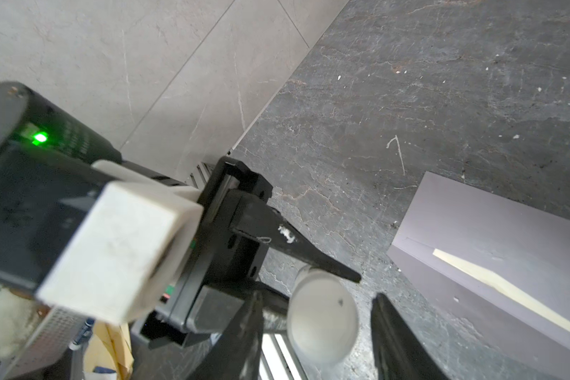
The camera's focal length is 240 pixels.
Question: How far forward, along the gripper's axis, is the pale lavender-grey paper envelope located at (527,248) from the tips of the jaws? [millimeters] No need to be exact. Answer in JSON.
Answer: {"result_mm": 131}

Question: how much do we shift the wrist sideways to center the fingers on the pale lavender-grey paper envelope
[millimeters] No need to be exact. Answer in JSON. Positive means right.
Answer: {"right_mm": 232}

